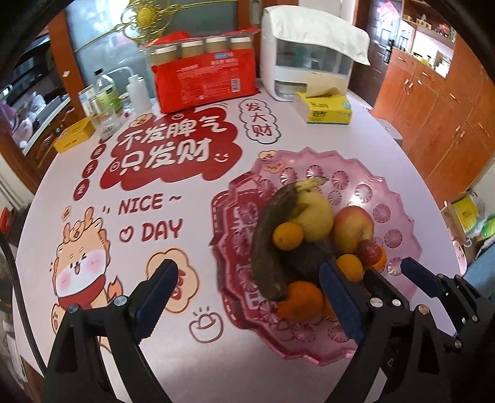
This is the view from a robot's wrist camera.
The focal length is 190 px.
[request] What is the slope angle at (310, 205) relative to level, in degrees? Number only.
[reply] 19
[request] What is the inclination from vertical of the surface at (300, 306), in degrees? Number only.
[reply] 68
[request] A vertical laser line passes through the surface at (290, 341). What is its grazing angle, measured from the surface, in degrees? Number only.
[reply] 41
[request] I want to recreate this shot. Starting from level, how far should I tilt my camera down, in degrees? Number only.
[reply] 56
